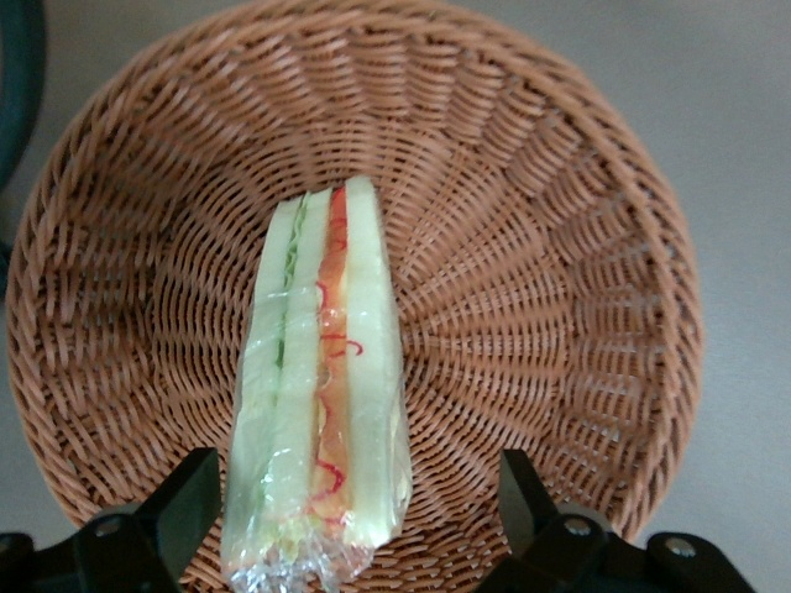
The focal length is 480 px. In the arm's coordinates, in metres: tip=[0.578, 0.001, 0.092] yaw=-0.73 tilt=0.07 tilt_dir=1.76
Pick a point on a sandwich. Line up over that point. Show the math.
Sandwich: pixel (324, 388)
Where the gripper would land: (363, 456)
Error right in the image: about -0.010 m
Error up in the image: about 0.027 m
Image right, in the arm's axes = (cos(yaw), sin(yaw)) = (cos(-0.73), sin(-0.73)) = (0.745, -0.667)
Image up, in the arm's axes = (-sin(yaw), cos(yaw)) = (0.667, 0.745)
Move = error right * image right + error up * image up = -0.010 * (0.745, -0.667) + 0.027 * (0.667, 0.745) = (0.011, 0.027) m
Target = tip + move = (0.578, 0.001) + (0.011, 0.027) = (0.589, 0.028) m
Length of the move = sqrt(0.011^2 + 0.027^2) = 0.029 m
Lined up already (within 0.02 m)? 0.029 >= 0.02, so no
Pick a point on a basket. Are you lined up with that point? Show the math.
Basket: pixel (556, 309)
Where the gripper would land: (363, 456)
Error right in the image: about 0.086 m
Error up in the image: about 0.038 m
Image right, in the arm's axes = (cos(yaw), sin(yaw)) = (cos(-0.73), sin(-0.73)) = (0.745, -0.667)
Image up, in the arm's axes = (-sin(yaw), cos(yaw)) = (0.667, 0.745)
Move = error right * image right + error up * image up = 0.086 * (0.745, -0.667) + 0.038 * (0.667, 0.745) = (0.089, -0.029) m
Target = tip + move = (0.578, 0.001) + (0.089, -0.029) = (0.667, -0.028) m
Length of the move = sqrt(0.089^2 + (-0.029)^2) = 0.094 m
Lined up (within 0.02 m)? 0.094 >= 0.02, so no
